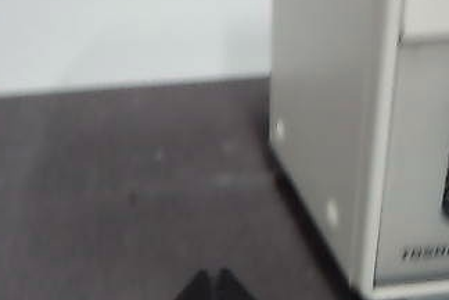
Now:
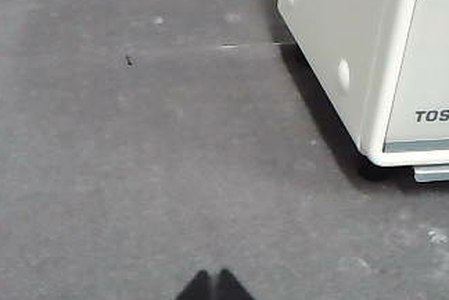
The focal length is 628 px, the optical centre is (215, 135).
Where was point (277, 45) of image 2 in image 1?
[271, 174]
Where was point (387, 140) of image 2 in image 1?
[376, 278]
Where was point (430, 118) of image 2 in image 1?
[415, 255]
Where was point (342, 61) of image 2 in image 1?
[331, 200]
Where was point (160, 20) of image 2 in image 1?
[160, 154]
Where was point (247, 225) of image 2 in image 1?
out of view
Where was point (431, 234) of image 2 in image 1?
out of view
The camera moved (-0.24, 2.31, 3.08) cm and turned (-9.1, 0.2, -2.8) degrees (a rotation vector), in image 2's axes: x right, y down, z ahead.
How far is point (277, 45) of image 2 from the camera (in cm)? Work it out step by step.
Match in image 1: (271, 174)
Lens distortion: small
Corrected for the turn = (271, 174) rotated by (9.1, -0.2, 2.8) degrees = (269, 77)
Disparity in y = 77 − 45 = 32 px
Pixels from centre = 77 − 135 = -58 px
Depth = (focal length × move down − pixels from centre × move ahead) ÷ disparity = (628 × 2.31 − (-58) × 3.08) ÷ 32 = (1450.68 − (-178.64)) ÷ 32 = 1629.32 ÷ 32 = 50.9 cm
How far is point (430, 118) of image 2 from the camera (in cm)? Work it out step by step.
Match in image 1: (415, 255)
Lens distortion: small
Corrected for the turn = (415, 255) rotated by (9.1, -0.2, 2.8) degrees = (405, 163)
Disparity in y = 163 − 118 = 45 px
Pixels from centre = 163 − 135 = 28 px
Depth = (focal length × move down − pixels from centre × move ahead) ÷ disparity = (628 × 2.31 − 28 × 3.08) ÷ 45 = (1450.68 − 86.24) ÷ 45 = 1364.44 ÷ 45 = 30.3 cm
